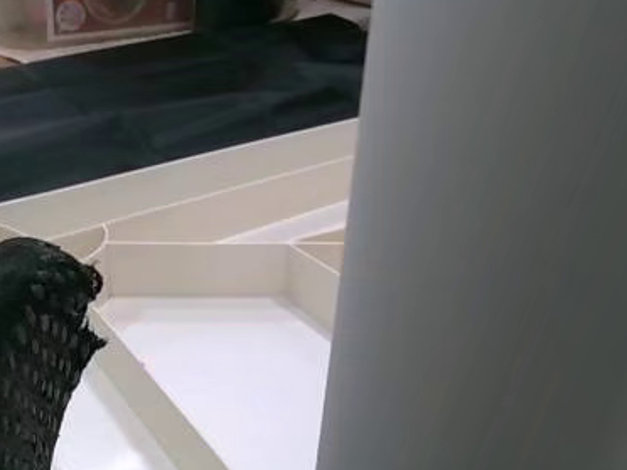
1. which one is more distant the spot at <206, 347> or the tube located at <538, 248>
The spot at <206, 347>
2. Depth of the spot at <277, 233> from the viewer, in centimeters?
About 42 cm
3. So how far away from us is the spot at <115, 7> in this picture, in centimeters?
About 81 cm
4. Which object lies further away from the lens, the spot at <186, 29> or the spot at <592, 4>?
The spot at <186, 29>
